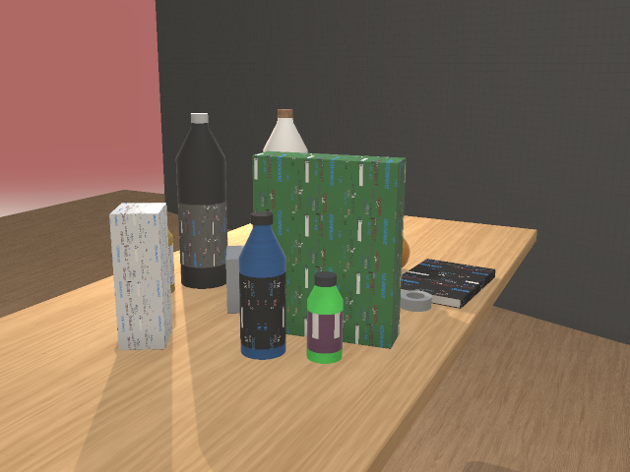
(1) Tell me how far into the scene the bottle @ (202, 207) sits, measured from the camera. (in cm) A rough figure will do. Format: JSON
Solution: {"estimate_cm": 116}
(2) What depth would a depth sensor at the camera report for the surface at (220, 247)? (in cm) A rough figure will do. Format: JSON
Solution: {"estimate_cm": 120}
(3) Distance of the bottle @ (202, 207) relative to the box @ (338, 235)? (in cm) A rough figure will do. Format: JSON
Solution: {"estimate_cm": 33}
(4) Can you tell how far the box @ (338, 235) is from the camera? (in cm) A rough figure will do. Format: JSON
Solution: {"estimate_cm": 93}
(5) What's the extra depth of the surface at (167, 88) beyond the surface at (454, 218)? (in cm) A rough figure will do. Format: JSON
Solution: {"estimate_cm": 195}
